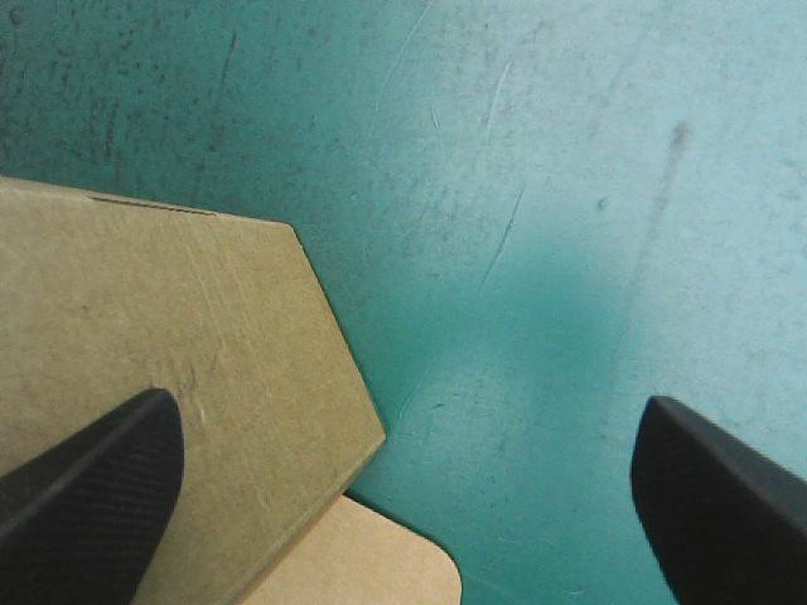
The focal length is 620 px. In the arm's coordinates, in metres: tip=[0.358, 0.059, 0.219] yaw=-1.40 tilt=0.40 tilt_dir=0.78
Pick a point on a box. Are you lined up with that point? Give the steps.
Box: at (164, 303)
Spot straight below the gripper: (483, 340)
Gap right in the picture ≈ -0.065 m
Gap up in the picture ≈ 0.022 m
Picture right, in the arm's axes = (cos(yaw), sin(yaw)) = (cos(-1.40), sin(-1.40)) = (0.170, -0.985)
Picture up, in the arm's axes = (-sin(yaw), cos(yaw)) = (0.985, 0.170)
Move = gap right × picture right + gap up × picture up = -0.065 × (0.170, -0.985) + 0.022 × (0.985, 0.170) = (0.011, 0.068) m
Target = tip + move = (0.358, 0.059) + (0.011, 0.068) = (0.369, 0.127) m
Distance to move = √(0.011² + 0.068²) = 0.069 m
Lined up (within 0.02 m)? 0.069 ≥ 0.02, so no
